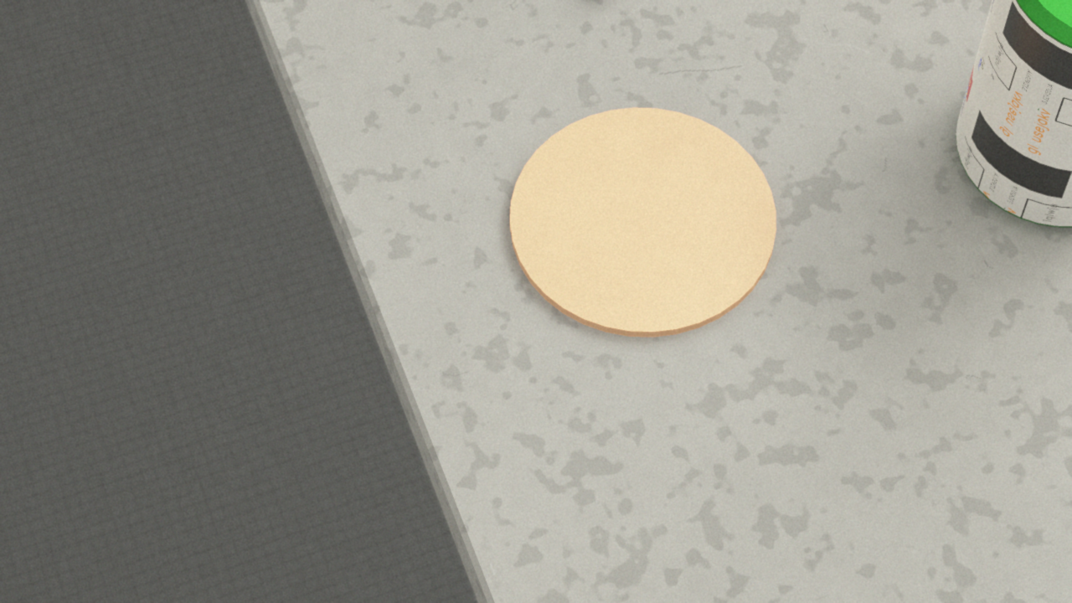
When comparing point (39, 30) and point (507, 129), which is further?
point (39, 30)

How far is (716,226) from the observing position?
2.594ft

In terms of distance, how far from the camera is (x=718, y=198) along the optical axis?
79.7 cm

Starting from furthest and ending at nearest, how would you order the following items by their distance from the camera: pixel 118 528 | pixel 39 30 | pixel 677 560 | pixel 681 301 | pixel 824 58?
1. pixel 39 30
2. pixel 118 528
3. pixel 824 58
4. pixel 681 301
5. pixel 677 560

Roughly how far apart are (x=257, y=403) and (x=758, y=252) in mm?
1048

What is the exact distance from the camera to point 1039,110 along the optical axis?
738 millimetres

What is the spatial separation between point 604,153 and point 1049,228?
6.60 inches

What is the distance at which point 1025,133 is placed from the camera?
0.753 m

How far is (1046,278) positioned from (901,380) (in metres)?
0.071

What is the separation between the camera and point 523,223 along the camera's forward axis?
0.791 meters

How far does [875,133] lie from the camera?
0.817m

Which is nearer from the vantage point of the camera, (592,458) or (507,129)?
(592,458)

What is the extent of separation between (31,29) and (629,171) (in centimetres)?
129.3

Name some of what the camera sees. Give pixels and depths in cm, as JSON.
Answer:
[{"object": "coaster", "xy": [642, 222], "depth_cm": 79.2}]

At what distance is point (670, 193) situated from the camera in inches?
31.42

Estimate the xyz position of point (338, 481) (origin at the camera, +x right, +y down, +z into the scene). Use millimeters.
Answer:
(-160, 147, 1743)

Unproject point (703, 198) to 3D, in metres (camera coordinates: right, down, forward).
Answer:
(0.062, -0.038, 0.797)

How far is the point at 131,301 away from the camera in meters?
1.830
